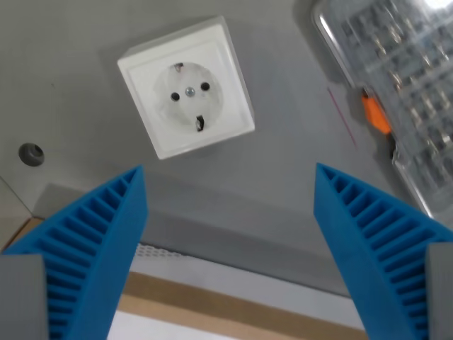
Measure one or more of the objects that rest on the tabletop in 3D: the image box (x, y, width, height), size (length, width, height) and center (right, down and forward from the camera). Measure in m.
1. white power socket: [118, 17, 137, 142], [0.063, 0.062, 0.050], [-0.021, -0.052, 0.262] m

